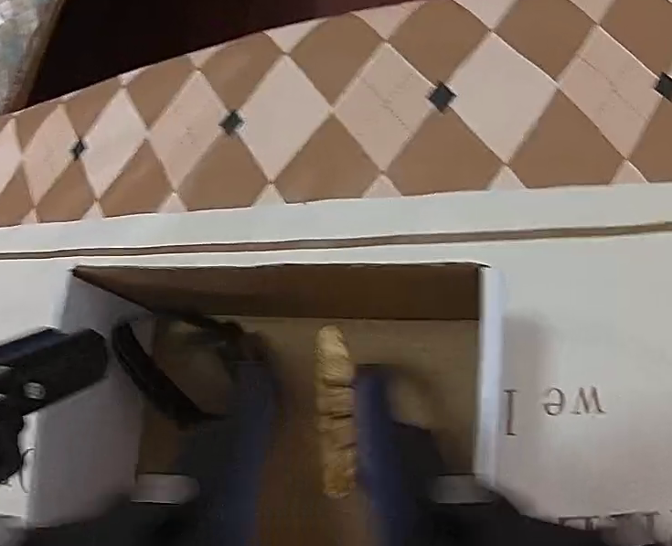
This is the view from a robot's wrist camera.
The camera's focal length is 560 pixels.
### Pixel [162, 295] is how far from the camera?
Approximately 25.1 cm

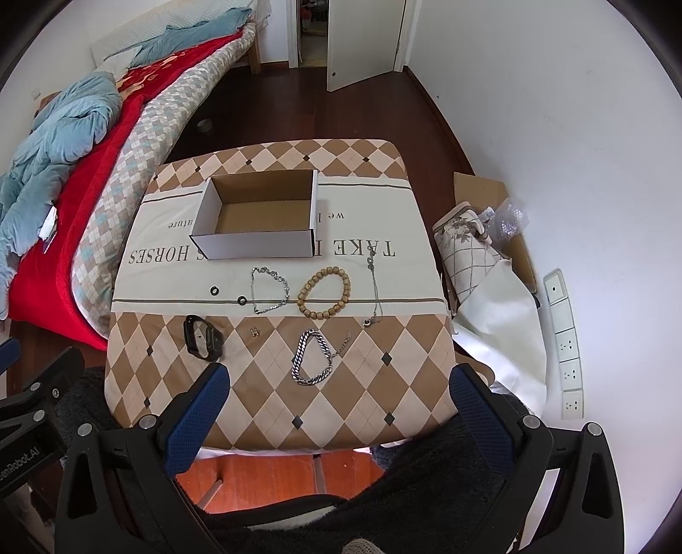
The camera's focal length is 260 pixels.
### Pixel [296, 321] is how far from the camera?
Approximately 35.8 cm

